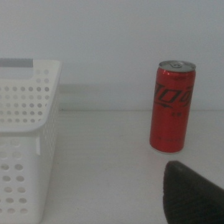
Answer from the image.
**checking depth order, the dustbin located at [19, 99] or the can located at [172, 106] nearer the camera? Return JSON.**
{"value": "can"}

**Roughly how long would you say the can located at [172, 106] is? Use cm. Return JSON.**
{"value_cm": 14.8}

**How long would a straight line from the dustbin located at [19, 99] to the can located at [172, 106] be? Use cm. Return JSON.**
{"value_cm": 27.8}

